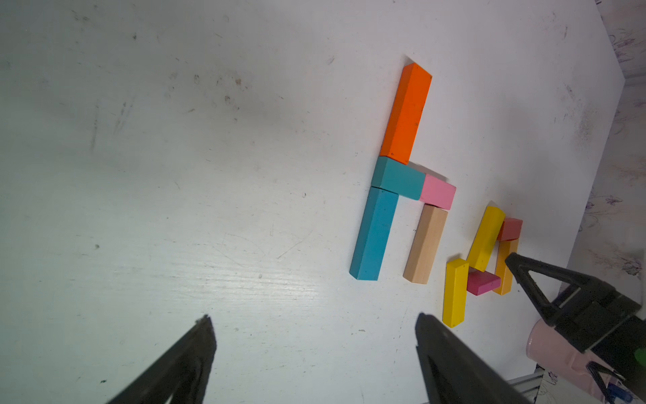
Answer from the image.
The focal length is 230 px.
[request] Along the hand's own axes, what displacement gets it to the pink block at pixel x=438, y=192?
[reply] Measured from the fingertips in the tool frame, the pink block at pixel x=438, y=192 lies 13.9 cm to the right, 2.5 cm down and 17.6 cm forward.
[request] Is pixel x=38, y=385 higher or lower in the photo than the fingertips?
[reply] In the photo, pixel x=38, y=385 appears lower than the fingertips.
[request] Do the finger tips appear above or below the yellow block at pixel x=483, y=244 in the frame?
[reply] In the frame, the finger tips are below the yellow block at pixel x=483, y=244.
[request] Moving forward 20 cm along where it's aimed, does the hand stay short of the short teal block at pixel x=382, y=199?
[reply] nope
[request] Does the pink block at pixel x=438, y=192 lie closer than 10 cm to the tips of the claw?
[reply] nope
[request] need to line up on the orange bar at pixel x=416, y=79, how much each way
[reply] Depth aside, aligning with the orange bar at pixel x=416, y=79 needs a move of 9.5 cm to the right and 8.6 cm up.
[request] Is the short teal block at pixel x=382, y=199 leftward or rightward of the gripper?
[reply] With respect to the fingers, the short teal block at pixel x=382, y=199 is located on the right.
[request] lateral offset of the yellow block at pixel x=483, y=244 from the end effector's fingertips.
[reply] The lateral move that lines the hand up with the yellow block at pixel x=483, y=244 is 23.8 cm to the right.
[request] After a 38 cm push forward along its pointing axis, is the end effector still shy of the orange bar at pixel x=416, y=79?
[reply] nope
